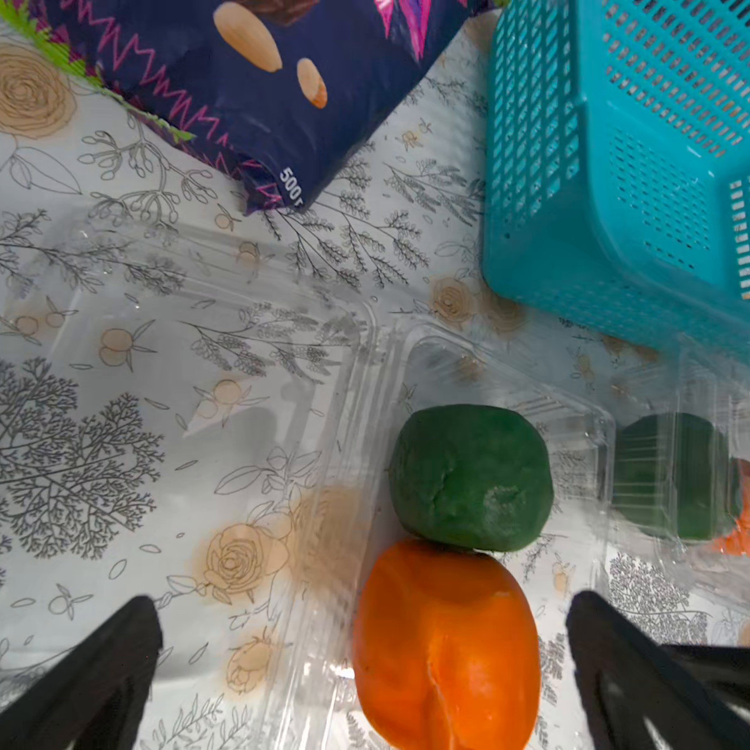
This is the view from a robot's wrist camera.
In the pointing direction, the distance still to close between the jaws and the open container near [356, 402] is 12.3 centimeters.
Depth aside, aligning with the orange fruit near [447, 650] needs a move of 3.0 centimeters right and 5.5 centimeters down.
To be level with the orange fruit near [447, 650], the gripper must still advance 2.6 centimeters.
